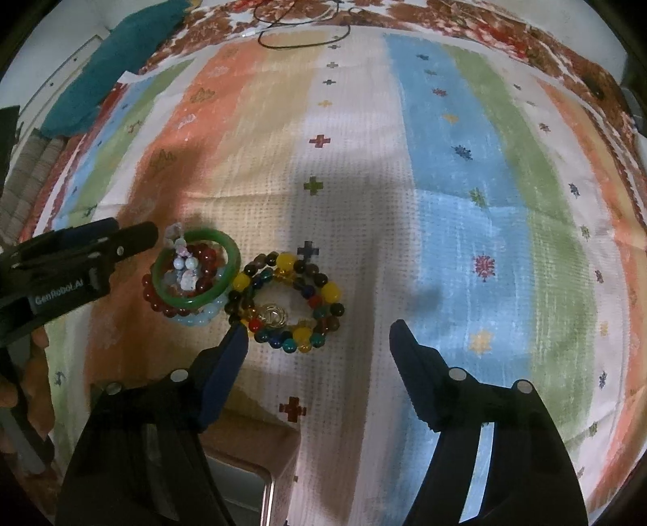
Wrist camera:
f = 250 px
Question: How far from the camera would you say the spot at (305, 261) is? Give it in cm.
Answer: Its depth is about 17.9 centimetres.

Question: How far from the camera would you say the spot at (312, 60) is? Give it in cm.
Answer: Its depth is about 27.3 centimetres.

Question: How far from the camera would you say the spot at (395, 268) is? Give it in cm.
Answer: Its depth is about 16.9 centimetres.

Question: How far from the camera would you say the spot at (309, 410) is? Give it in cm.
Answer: Its depth is about 14.9 centimetres.

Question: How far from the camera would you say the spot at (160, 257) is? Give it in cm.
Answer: Its depth is about 17.9 centimetres.

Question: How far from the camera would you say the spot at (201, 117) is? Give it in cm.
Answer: Its depth is about 25.3 centimetres.

